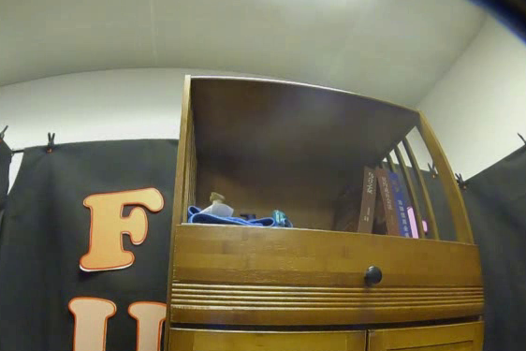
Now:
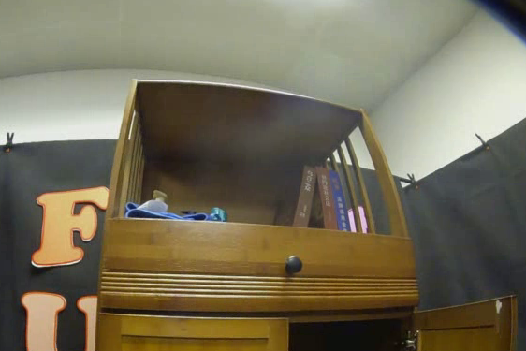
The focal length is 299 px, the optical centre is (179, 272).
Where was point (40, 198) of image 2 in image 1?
[87, 200]
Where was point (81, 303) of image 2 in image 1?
[133, 309]
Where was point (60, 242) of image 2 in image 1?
[109, 246]
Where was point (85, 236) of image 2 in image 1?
[136, 239]
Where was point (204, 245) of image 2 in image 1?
[281, 254]
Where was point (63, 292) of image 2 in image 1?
[113, 297]
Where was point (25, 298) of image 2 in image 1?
[73, 303]
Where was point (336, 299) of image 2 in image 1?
[411, 310]
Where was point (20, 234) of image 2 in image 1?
[66, 237]
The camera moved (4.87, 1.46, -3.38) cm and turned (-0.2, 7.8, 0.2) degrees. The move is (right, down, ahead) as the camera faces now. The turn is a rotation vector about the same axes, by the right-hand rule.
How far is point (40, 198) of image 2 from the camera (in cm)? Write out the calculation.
Same point in image 1: (87, 200)
Lens distortion: too large to triangulate
Depth ≈ 96.5 cm
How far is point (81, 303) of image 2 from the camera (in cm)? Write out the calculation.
Same point in image 1: (133, 309)
Lens distortion: too large to triangulate
Depth ≈ 87.4 cm
